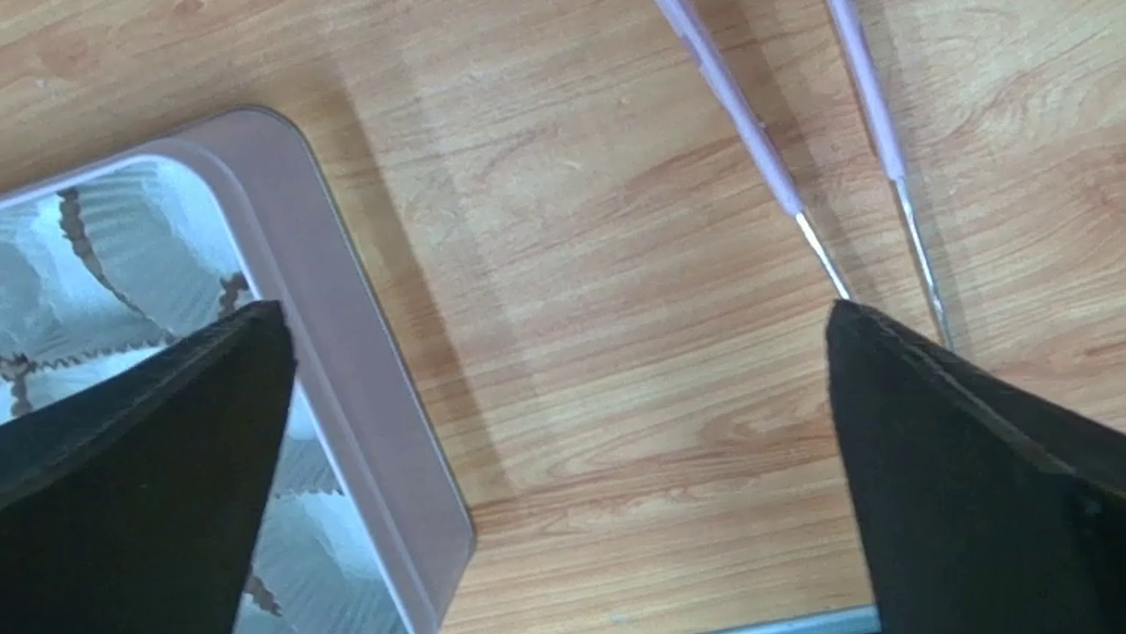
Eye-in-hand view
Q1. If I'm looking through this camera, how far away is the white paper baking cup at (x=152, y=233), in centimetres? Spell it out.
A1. Thirty centimetres

